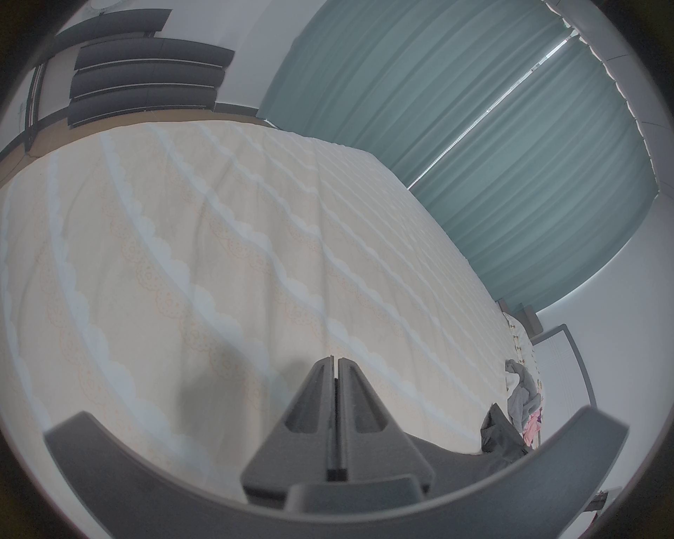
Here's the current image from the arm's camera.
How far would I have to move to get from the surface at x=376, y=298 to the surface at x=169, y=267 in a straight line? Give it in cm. Going straight from the surface at x=376, y=298 to the surface at x=169, y=267 covers 22.1 centimeters.
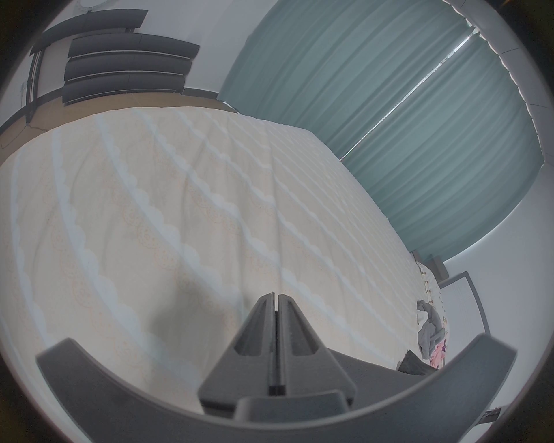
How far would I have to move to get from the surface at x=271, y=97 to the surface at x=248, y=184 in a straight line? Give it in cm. Going straight from the surface at x=271, y=97 to the surface at x=248, y=184 covers 162.3 centimeters.
